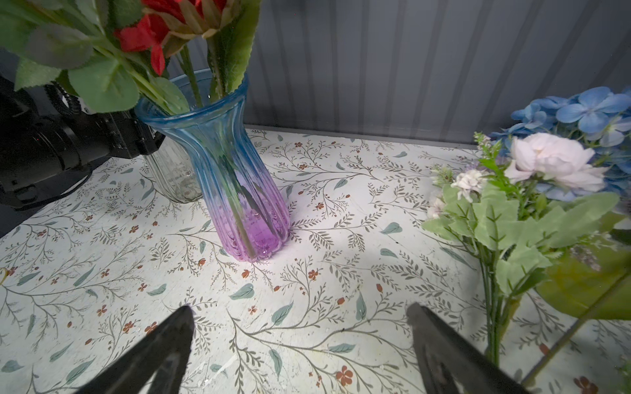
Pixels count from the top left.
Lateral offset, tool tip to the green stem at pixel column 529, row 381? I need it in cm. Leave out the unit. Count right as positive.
+20.5
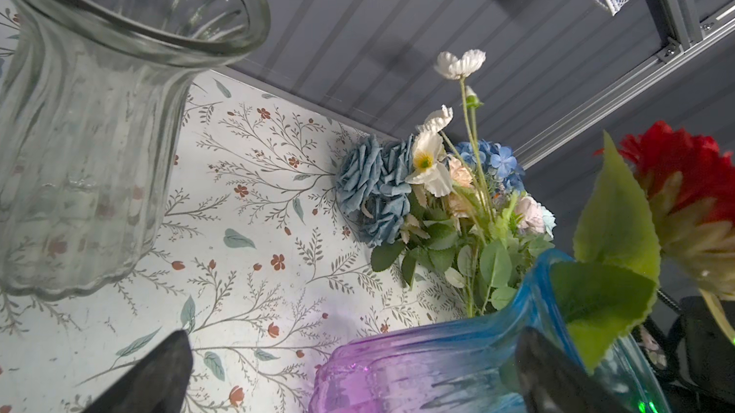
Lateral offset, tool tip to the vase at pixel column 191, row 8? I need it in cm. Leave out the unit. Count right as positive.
-7.7
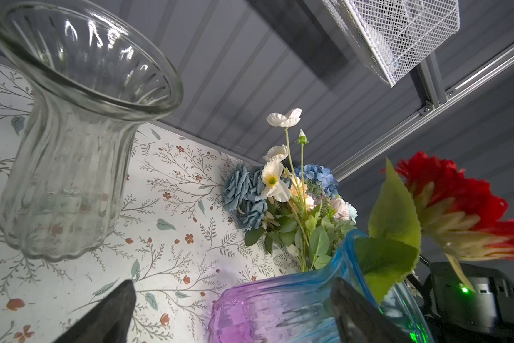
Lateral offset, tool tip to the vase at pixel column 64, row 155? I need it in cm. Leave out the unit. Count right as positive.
-11.2
